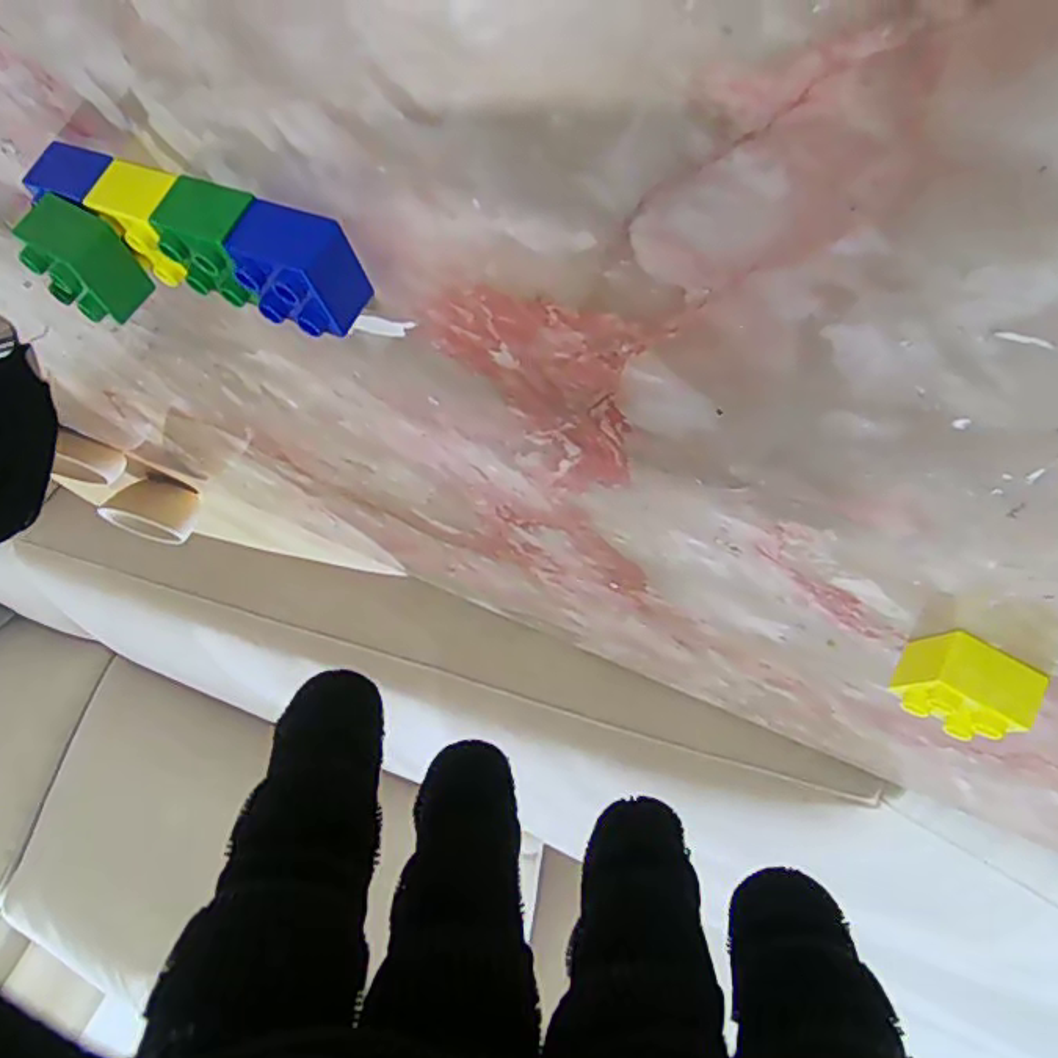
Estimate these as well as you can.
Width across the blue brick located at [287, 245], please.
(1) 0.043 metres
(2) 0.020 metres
(1) 0.043 metres

